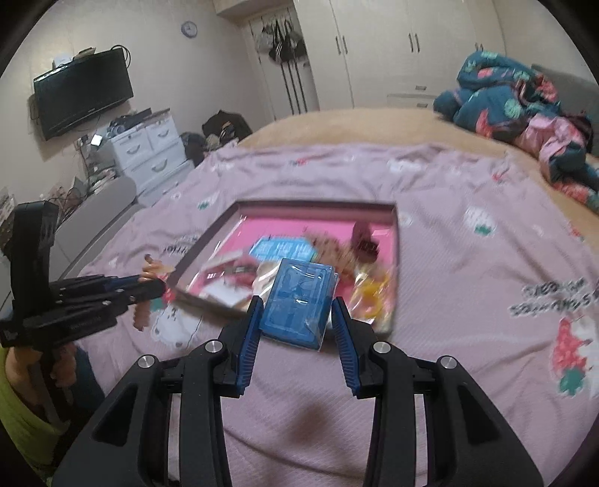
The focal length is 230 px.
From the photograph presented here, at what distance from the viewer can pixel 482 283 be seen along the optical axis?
22.0 cm

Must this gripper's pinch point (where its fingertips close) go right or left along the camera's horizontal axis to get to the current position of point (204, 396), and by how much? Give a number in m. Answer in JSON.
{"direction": "left", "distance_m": 0.028}

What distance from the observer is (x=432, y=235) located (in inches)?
11.89

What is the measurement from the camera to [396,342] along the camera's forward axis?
206mm

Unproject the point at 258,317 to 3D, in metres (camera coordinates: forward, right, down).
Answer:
(0.104, -0.018, 0.034)

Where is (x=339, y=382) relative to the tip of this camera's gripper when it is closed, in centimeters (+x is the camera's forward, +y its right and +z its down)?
(5.9, 3.9, 9.2)

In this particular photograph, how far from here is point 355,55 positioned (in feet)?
5.772

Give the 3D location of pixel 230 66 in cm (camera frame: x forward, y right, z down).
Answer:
(216.9, -85.3, -228.3)

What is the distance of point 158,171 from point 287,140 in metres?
0.962

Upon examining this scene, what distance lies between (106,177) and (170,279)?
1245 millimetres

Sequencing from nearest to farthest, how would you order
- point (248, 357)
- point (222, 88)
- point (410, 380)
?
point (410, 380)
point (248, 357)
point (222, 88)

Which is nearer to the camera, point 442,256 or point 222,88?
point 442,256

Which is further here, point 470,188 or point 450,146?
point 450,146

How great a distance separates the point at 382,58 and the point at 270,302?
8.904 ft

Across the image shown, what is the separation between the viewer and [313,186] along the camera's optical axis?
483 mm

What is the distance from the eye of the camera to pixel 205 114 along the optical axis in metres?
2.013

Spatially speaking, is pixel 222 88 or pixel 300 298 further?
pixel 222 88

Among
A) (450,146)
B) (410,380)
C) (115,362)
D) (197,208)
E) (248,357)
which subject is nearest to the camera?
(410,380)

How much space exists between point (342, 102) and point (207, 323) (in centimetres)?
266.7

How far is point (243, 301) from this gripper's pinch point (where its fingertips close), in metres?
0.172

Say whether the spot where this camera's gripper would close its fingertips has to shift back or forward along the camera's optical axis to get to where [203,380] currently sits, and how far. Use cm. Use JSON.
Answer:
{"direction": "back", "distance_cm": 7.1}

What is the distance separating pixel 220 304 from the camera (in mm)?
249

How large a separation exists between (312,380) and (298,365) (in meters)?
0.022

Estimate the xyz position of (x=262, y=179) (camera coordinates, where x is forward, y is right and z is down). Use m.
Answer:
(0.566, -0.088, -0.171)

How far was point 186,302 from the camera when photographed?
29.9 cm

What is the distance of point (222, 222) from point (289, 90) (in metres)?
3.202

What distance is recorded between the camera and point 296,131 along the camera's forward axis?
1028 millimetres
